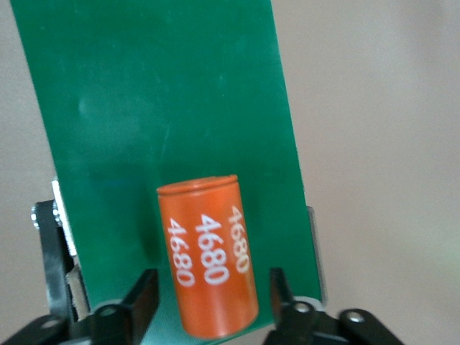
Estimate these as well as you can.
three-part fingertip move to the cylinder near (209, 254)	Left 0.1 centimetres, up 2.6 centimetres, back 2.6 centimetres.
